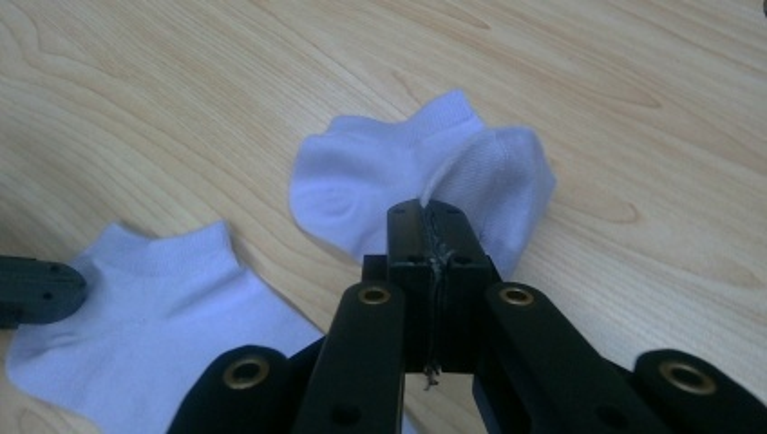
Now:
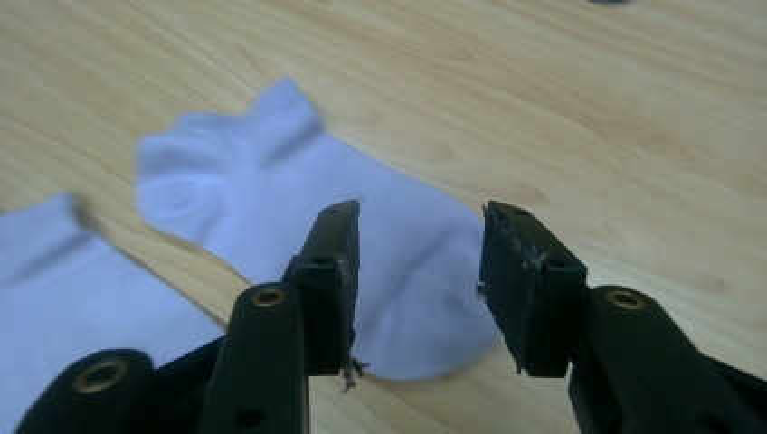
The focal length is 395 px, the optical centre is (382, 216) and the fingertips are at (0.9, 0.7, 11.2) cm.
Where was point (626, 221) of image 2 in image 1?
out of view
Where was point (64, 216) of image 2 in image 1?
[220, 246]
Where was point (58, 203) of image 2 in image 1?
[214, 231]
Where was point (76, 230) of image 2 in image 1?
[231, 263]
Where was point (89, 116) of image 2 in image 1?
[239, 136]
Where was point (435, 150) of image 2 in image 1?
[620, 211]
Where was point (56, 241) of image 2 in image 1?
[213, 274]
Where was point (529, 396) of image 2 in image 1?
out of view
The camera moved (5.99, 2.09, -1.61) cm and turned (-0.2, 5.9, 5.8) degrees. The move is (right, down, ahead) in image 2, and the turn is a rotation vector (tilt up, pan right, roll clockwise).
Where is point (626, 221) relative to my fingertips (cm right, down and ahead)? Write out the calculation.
Same point in image 1: out of view, so can't triangulate
Depth ~ 18.6 cm
Right of the camera = (x - centre x) * depth / focal length = (626 - 382) * 18.6 / 395 = 11.5 cm
Down from the camera = (y - centre y) * depth / focal length = (221 - 216) * 18.6 / 395 = 0.2 cm
From the fingertips = (right, down, depth) - fingertips = (11.5, 0.2, 18.6) - (0.9, 0.7, 11.2) = (10.6, -0.5, 7.4) cm
Between the fingers? no
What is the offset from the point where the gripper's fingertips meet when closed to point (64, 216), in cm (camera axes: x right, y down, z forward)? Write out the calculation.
Same point in image 1: (220, 246)
Lens distortion: small
Without the rotation = (220, 246) rotated by (0.2, -5.9, -5.8) degrees = (174, 265)
Disparity in x = 174 - 64 = 110 px
Pixels from centre = 174 - 382 = -208 px
Depth = (focal length * move right - pixels from centre * move ahead) / disparity = (395 * 5.99 - (-208) * (-1.61)) / 110 = (2366.05 - 334.88) / 110 = 2031.17 / 110 = 18.5 cm
Right of the camera ~ -15.1 cm
Down from the camera ~ 0.0 cm
From the fingertips = (right, down, depth) - fingertips = (-15.1, 0.0, 18.5) - (0.9, 0.7, 11.2) = (-16.0, -0.7, 7.3) cm
Between the fingers? no
